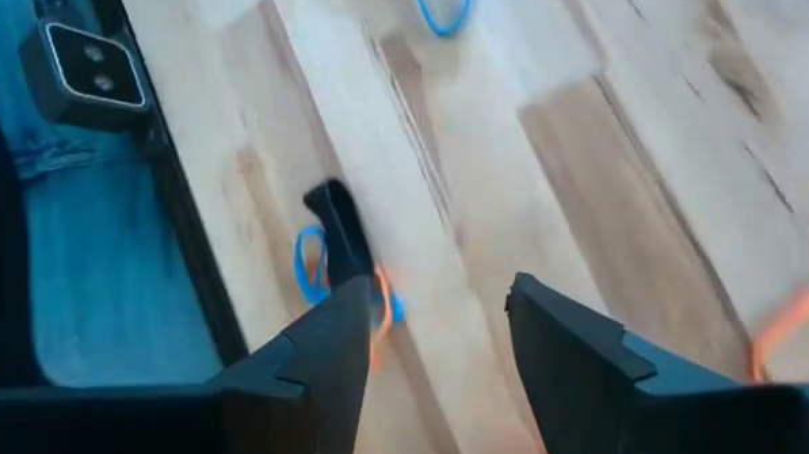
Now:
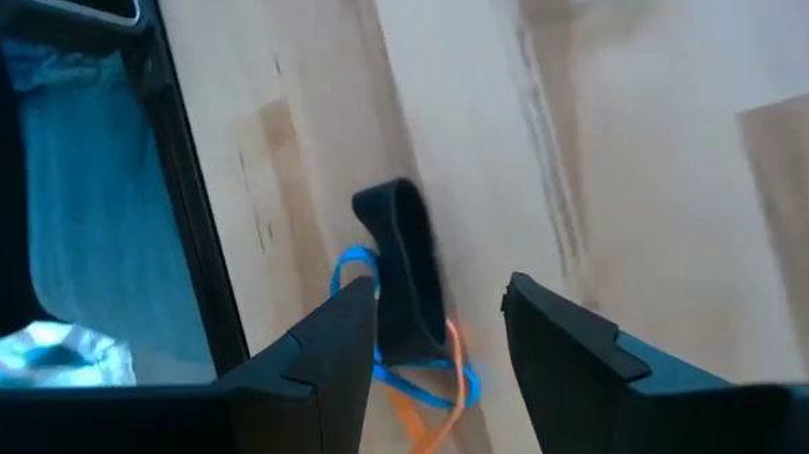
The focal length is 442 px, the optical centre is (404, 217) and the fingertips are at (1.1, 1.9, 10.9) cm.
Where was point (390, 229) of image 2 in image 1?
[330, 212]
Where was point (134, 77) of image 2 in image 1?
[139, 145]
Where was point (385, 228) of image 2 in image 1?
[326, 212]
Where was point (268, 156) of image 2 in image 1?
[244, 184]
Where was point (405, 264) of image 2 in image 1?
[342, 233]
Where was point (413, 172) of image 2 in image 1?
[339, 172]
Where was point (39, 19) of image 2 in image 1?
[85, 109]
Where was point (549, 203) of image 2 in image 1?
[426, 180]
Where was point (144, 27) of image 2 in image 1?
[148, 108]
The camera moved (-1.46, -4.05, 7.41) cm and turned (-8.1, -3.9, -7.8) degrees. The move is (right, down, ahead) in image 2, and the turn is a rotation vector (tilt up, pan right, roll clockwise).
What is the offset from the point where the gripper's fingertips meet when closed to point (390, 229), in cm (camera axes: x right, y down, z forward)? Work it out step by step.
Match in image 1: (330, 212)
Lens distortion: small
With the camera's turn undone = (330, 212) rotated by (8.1, 3.9, 7.8) degrees = (365, 141)
Disparity in y = 141 - 229 = -88 px
Pixels from centre = 141 - 217 = -76 px
Depth = (focal length × move down - pixels from centre × move ahead) / disparity = (442 × (-4.05) - (-76) × 7.41) / (-88) = (-1790.1 - (-563.16)) / (-88) = -1226.94 / (-88) = 13.9 cm
Right of the camera = (x - centre x) × depth / focal length = (390 - 404) × 13.9 / 442 = -0.4 cm
Down from the camera = (y - centre y) × depth / focal length = (229 - 217) × 13.9 / 442 = 0.4 cm
From the fingertips = (right, down, depth) - fingertips = (-0.4, 0.4, 13.9) - (1.1, 1.9, 10.9) = (-1.5, -1.5, 3.0) cm
Between the fingers? no
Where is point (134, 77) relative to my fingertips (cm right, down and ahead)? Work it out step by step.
Match in image 1: (139, 145)
Lens distortion: small
With the camera's turn undone = (139, 145) rotated by (8.1, 3.9, 7.8) degrees = (185, 49)
Disparity in x = 185 - 134 = 51 px
Pixels from centre = 185 - 404 = -219 px
Depth = (focal length × move right - pixels from centre × move ahead) / disparity = (442 × (-1.46) - (-219) × 7.41) / 51 = (-645.32 - (-1622.79)) / 51 = 977.47 / 51 = 19.2 cm
Right of the camera = (x - centre x) × depth / focal length = (134 - 404) × 19.2 / 442 = -11.7 cm
Down from the camera = (y - centre y) × depth / focal length = (77 - 217) × 19.2 / 442 = -6.1 cm
From the fingertips = (right, down, depth) - fingertips = (-11.7, -6.1, 19.2) - (1.1, 1.9, 10.9) = (-12.8, -8.0, 8.3) cm
Between the fingers? no
